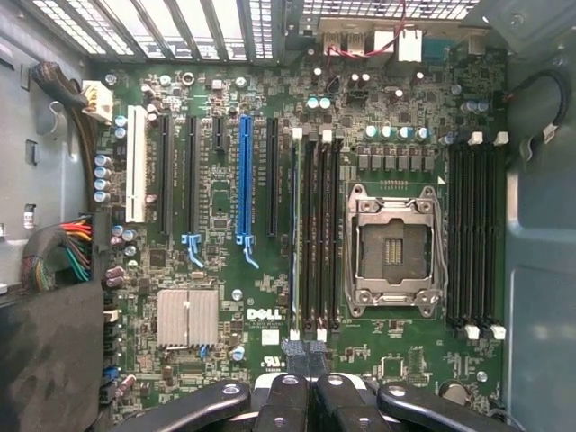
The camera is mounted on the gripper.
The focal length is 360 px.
The ram at (295, 233) — depth? Use a full sentence.

Seen from the camera, the ram at (295, 233) lies at a depth of 27.4 cm.

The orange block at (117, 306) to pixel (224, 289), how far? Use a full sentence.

I can't answer that: there isn't an orange block in the photo.

How far is the socket at (392, 247) to pixel (138, 207)? Use a full sentence.

In the real scene, the socket at (392, 247) and pixel (138, 207) are separated by 19.8 cm, point to point.

